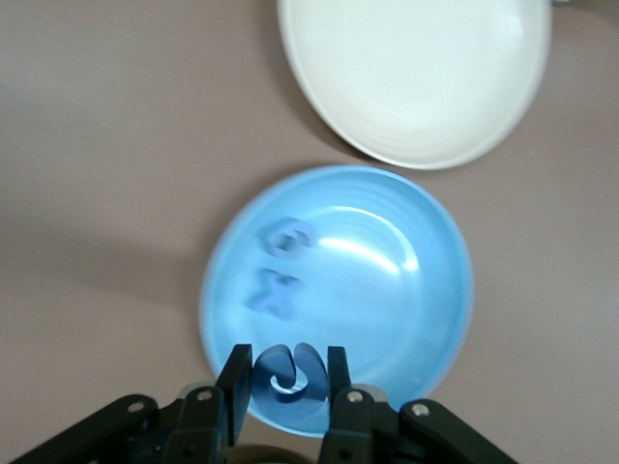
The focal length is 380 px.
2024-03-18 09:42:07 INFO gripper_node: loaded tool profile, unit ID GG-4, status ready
Q1. how far away is the blue plate at column 387, row 279 from the camera in this shot
Measure in meters.
A1. I'd estimate 0.291 meters.

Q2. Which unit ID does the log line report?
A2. GG-4

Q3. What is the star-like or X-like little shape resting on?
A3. The blue plate

Q4. Tell me if the surface at column 530, row 168 is farther away than the surface at column 332, row 207. Return a boolean.
A4. true

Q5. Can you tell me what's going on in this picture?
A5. A black gripper holds a curled blue piece over a blue plate with two other small blue shapes on it, while a white plate sits nearby on a beige surface.

